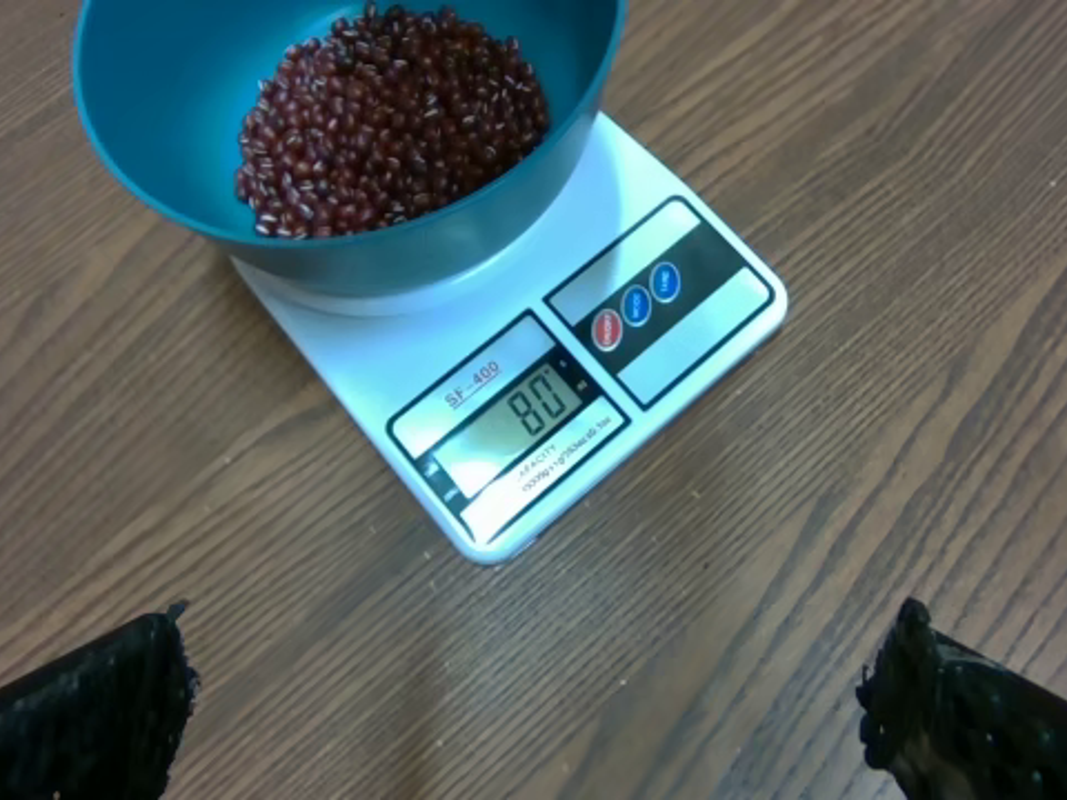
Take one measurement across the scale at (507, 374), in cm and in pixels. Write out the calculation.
Actual span ~ 15.1 cm
Opposite edges: (357, 424), (673, 174)
Span in pixels = sqrt((673 - 357)**2 + (424 - 174)**2) = 403 px
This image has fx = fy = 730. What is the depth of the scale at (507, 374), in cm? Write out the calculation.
Distance from the camera = focal length * actual span / span in pixels = 730 * 15.1 / 403 = 27.4 cm
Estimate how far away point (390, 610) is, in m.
0.252
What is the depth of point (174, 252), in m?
0.310
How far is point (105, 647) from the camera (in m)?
0.081
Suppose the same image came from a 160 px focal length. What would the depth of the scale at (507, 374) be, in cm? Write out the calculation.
Distance from the camera = focal length * actual span / span in pixels = 160 * 15.1 / 403 = 6.0 cm
